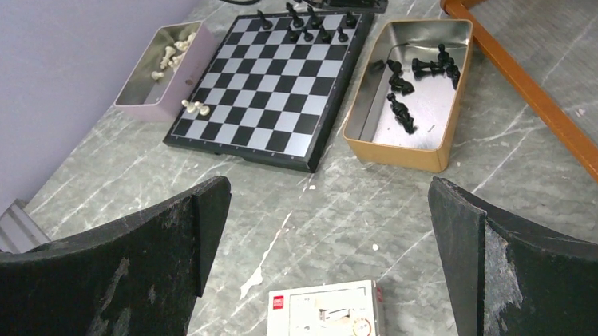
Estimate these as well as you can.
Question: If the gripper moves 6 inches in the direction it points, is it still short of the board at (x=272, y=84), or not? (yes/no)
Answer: yes

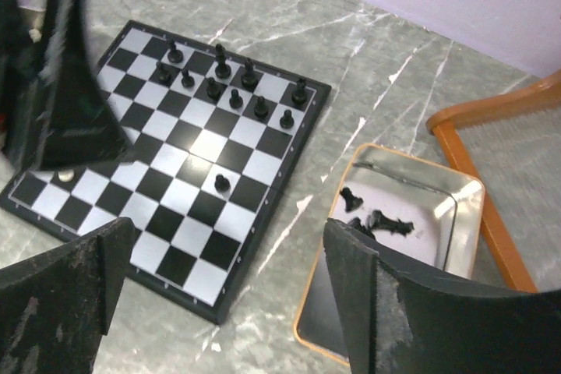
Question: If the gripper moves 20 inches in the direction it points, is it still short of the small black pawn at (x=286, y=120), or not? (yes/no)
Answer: no

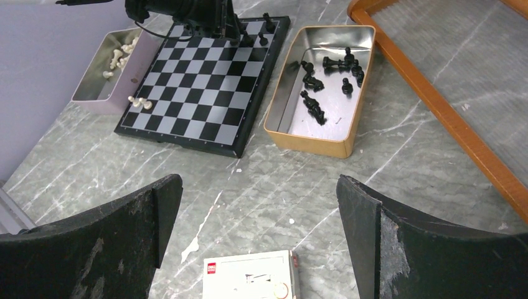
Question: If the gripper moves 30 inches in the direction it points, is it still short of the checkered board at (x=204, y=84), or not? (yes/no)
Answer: no

